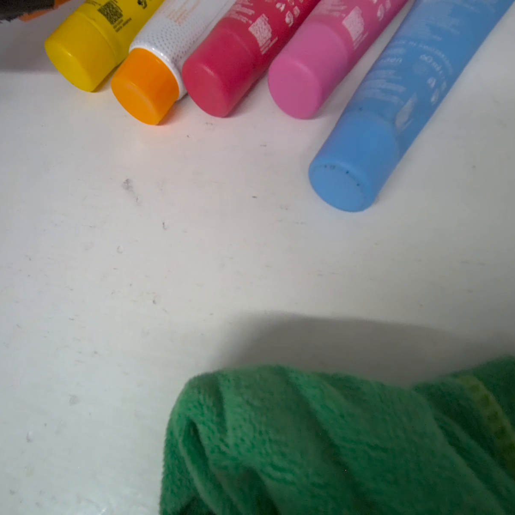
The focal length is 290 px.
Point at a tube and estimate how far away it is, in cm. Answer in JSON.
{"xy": [442, 33], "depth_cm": 11.7}
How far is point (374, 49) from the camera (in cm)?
13.8
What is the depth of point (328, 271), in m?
0.112
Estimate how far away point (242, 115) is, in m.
0.140
